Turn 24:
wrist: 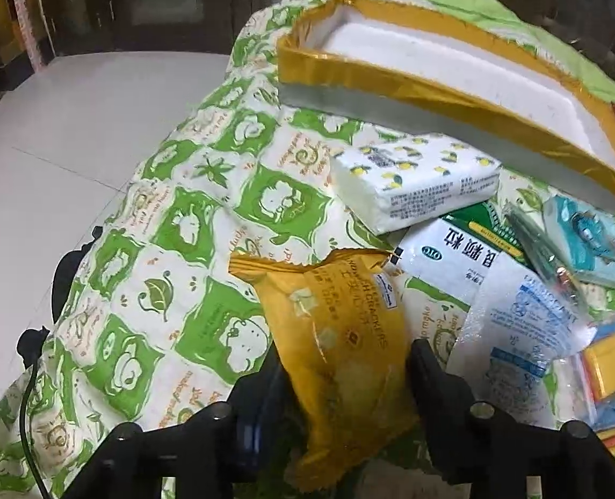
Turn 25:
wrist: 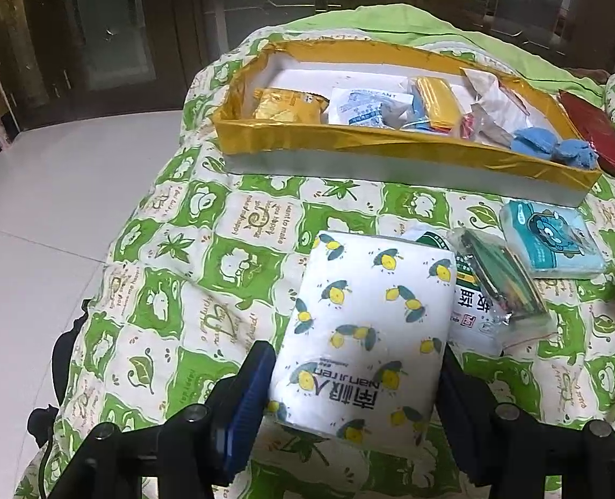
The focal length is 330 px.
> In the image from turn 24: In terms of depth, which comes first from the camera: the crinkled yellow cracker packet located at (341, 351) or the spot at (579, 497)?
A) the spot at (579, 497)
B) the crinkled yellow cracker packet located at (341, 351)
A) the spot at (579, 497)
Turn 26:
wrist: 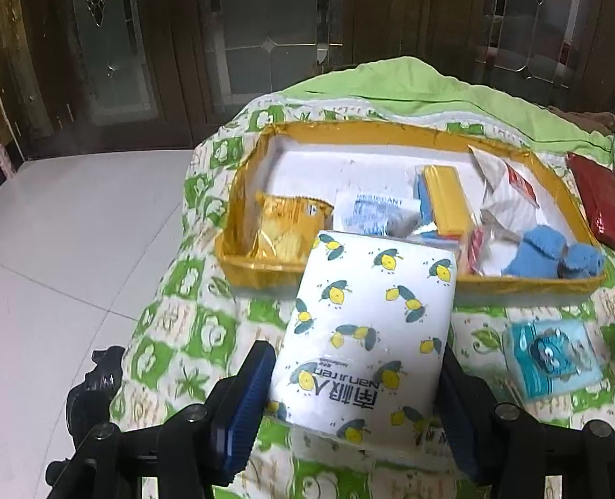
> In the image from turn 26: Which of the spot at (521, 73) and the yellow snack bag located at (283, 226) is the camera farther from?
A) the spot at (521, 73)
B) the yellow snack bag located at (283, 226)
A) the spot at (521, 73)
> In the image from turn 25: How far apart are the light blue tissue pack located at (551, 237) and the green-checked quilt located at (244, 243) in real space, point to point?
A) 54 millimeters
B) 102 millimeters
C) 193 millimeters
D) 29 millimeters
C) 193 millimeters
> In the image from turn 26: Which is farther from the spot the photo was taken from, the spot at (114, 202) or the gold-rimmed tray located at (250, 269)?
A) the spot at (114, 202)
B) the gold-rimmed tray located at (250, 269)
A) the spot at (114, 202)
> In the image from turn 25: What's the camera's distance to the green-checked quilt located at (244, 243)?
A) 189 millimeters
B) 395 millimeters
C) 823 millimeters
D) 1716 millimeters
A) 189 millimeters
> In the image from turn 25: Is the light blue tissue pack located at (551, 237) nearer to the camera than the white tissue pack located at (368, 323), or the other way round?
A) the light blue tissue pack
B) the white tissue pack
B) the white tissue pack
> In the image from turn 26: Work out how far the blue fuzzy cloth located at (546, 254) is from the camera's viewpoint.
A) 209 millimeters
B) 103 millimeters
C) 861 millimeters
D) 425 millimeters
A) 209 millimeters
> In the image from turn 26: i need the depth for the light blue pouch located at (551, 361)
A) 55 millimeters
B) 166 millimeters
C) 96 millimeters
B) 166 millimeters
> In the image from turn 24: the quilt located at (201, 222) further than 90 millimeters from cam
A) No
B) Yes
B) Yes
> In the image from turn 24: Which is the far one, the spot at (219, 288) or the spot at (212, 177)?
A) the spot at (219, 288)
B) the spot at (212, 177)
B) the spot at (212, 177)
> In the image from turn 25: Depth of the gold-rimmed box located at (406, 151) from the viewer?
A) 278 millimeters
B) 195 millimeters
B) 195 millimeters
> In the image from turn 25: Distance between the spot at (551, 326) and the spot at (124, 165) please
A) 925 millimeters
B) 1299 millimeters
B) 1299 millimeters
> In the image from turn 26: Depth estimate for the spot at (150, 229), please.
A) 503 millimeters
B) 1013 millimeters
B) 1013 millimeters
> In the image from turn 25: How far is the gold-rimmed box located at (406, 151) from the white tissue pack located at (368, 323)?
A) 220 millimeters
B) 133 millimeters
B) 133 millimeters
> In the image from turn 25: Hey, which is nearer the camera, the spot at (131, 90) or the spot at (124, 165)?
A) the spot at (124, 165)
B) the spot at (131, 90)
A) the spot at (124, 165)
